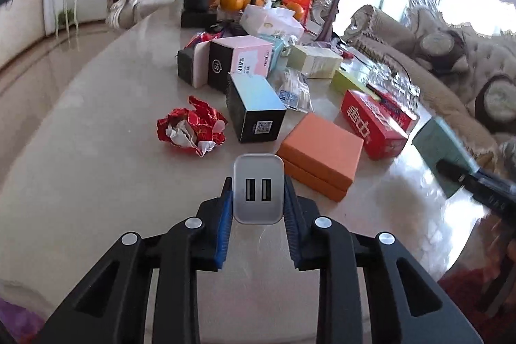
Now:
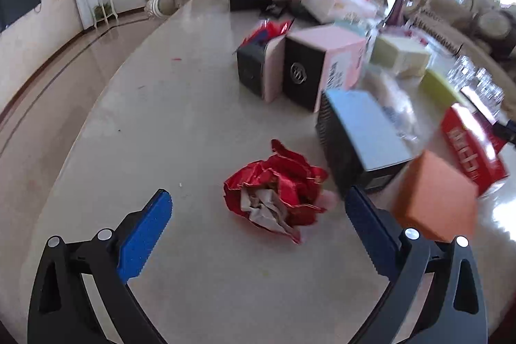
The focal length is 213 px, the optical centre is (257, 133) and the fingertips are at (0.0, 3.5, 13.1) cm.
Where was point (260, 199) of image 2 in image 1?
[177, 126]
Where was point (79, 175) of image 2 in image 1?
[52, 130]
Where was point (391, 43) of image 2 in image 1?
[303, 50]
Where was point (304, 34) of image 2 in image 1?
[224, 39]
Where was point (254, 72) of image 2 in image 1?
[187, 66]
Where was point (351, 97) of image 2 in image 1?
[248, 77]
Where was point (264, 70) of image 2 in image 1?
[194, 63]
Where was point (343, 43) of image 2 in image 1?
[251, 44]
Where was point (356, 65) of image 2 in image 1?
[263, 63]
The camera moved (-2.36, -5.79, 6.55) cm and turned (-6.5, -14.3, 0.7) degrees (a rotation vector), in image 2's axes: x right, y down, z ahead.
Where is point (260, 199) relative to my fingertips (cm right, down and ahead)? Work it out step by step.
Same point in image 1: (177, 126)
Lens distortion: small
With the camera's turn undone = (177, 126) rotated by (6.5, 14.3, -0.7) degrees = (233, 103)
Parallax in y = 103 − 199 = -96 px
Pixels from centre = 103 − 133 = -30 px
Depth = (focal length × move down − pixels from centre × move ahead) ÷ parallax = (213 × (-5.79) − (-30) × 6.55) ÷ (-96) = (-1233.27 − (-196.5)) ÷ (-96) = -1036.77 ÷ (-96) = 10.8 cm
Right of the camera = (x − centre x) × depth ÷ focal length = (260 − 257) × 10.8 ÷ 213 = 0.2 cm
Down from the camera = (y − centre y) × depth ÷ focal length = (199 − 133) × 10.8 ÷ 213 = 3.3 cm
From the fingertips = (right, down, depth) − fingertips = (0.2, 3.3, 10.8) − (0.0, 3.5, 13.1) = (0.2, -0.2, -2.3) cm
Between the fingers? yes
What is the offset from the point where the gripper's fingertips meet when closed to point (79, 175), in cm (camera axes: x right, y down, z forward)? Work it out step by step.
Same point in image 1: (52, 130)
Lens distortion: too large to triangulate
Depth ≈ 13.6 cm
Right of the camera ≈ -15.9 cm
Down from the camera ≈ 3.8 cm
From the fingertips = (right, down, depth) − fingertips = (-15.9, 3.8, 13.6) − (0.0, 3.5, 13.1) = (-15.9, 0.3, 0.5) cm
Between the fingers? no
